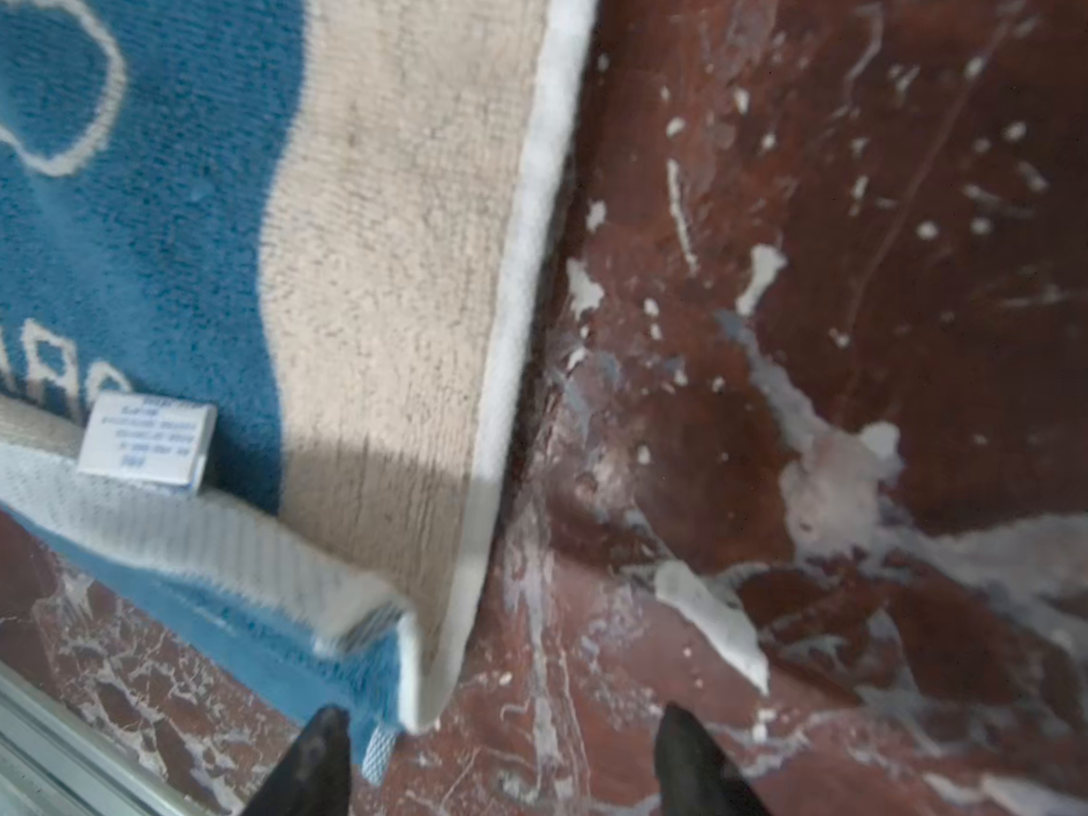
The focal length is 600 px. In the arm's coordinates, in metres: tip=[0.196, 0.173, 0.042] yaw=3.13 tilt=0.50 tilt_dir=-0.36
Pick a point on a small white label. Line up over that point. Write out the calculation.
Small white label: at (148, 435)
Spot straight below the gripper: (566, 606)
Gap right in the image ≈ -0.092 m
Gap up in the image ≈ 0.028 m
Image right, in the arm's axes = (cos(yaw), sin(yaw)) = (cos(3.13), sin(3.13)) = (-1.000, 0.012)
Image up, in the arm's axes = (-sin(yaw), cos(yaw)) = (-0.012, -1.000)
Move = gap right * image right + gap up * image up = -0.092 * (-1.000, 0.012) + 0.028 * (-0.012, -1.000) = (0.092, -0.029) m
Goal = tip + move = (0.196, 0.173) + (0.092, -0.029) = (0.288, 0.144) m
Distance to move = sqrt(0.092^2 + (-0.029)^2) = 0.096 m
Lined up before the move (within 0.02 m)? 0.096 >= 0.02, so no
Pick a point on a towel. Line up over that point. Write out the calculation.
Towel: at (125, 125)
Spot straight below the gripper: (566, 606)
Gap right in the image ≈ -0.089 m
Gap up in the image ≈ 0.088 m
Image right, in the arm's axes = (cos(yaw), sin(yaw)) = (cos(3.13), sin(3.13)) = (-1.000, 0.012)
Image up, in the arm's axes = (-sin(yaw), cos(yaw)) = (-0.012, -1.000)
Move = gap right * image right + gap up * image up = -0.089 * (-1.000, 0.012) + 0.088 * (-0.012, -1.000) = (0.088, -0.089) m
Goal = tip + move = (0.196, 0.173) + (0.088, -0.089) = (0.284, 0.084) m
Distance to move = sqrt(0.088^2 + (-0.089)^2) = 0.125 m
Lined up before the move (within 0.02 m)? 0.125 >= 0.02, so no
